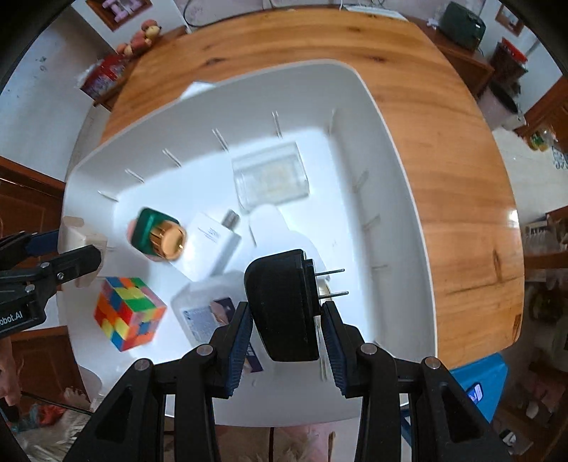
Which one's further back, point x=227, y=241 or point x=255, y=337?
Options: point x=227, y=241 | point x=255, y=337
point x=227, y=241

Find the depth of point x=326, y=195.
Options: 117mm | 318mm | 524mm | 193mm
193mm

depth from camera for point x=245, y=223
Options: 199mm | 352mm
199mm

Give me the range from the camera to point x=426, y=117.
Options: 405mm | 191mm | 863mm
191mm

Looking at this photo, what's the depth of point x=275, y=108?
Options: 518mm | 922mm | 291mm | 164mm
164mm

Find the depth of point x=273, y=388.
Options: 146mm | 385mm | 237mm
146mm

